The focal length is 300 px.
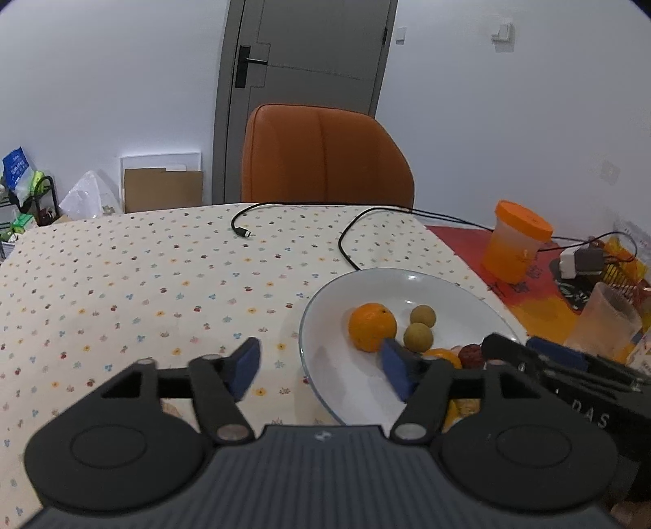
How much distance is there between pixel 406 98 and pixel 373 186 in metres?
0.90

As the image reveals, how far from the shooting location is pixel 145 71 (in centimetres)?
104.7

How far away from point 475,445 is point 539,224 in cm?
43.2

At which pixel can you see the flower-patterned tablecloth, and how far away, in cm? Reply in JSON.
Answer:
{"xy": [143, 285], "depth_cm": 27.5}

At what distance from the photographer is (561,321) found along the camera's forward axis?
1.139 feet

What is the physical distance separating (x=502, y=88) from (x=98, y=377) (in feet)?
3.96

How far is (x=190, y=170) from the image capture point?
4.629ft

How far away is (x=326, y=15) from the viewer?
3.741 feet

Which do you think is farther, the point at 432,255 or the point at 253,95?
the point at 253,95

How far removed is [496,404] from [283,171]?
21.48 inches

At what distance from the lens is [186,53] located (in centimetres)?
107.6

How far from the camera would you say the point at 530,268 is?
1.539 feet

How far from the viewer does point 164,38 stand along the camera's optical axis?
981 mm

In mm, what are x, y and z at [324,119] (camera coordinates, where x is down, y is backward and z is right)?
(-351, -632, 4)

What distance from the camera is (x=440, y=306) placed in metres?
0.29

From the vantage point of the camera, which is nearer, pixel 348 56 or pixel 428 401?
pixel 428 401

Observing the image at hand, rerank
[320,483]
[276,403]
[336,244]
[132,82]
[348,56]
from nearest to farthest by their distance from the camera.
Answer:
[320,483]
[276,403]
[336,244]
[132,82]
[348,56]

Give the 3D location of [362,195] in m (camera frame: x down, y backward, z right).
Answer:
(-0.183, -0.709, 0.095)
